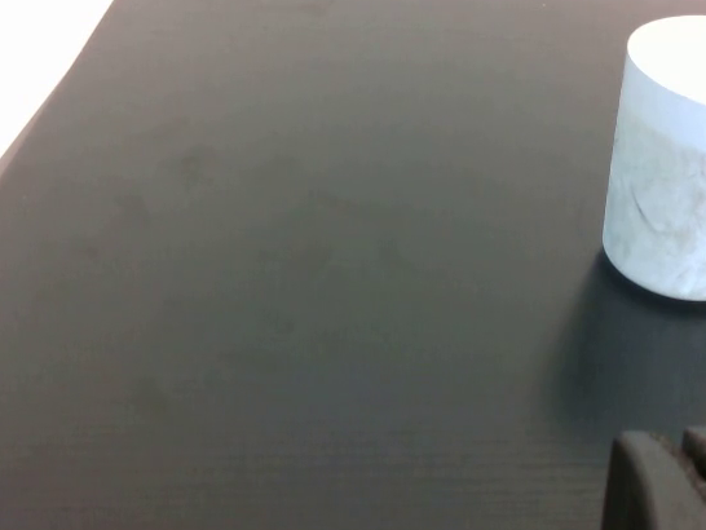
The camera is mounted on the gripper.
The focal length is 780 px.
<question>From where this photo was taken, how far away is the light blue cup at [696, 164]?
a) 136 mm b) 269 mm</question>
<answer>b</answer>
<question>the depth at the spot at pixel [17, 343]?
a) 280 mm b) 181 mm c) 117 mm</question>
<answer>a</answer>
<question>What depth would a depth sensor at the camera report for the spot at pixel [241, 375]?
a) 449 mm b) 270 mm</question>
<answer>b</answer>
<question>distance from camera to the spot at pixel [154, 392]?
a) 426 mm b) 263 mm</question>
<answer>b</answer>
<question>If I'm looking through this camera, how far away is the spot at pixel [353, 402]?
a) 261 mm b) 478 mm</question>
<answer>a</answer>
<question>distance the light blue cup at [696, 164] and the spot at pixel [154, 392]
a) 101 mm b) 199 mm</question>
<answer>b</answer>
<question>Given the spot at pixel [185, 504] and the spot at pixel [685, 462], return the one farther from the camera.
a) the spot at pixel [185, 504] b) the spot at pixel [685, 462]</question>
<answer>a</answer>
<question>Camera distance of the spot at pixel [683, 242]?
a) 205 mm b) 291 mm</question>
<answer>b</answer>
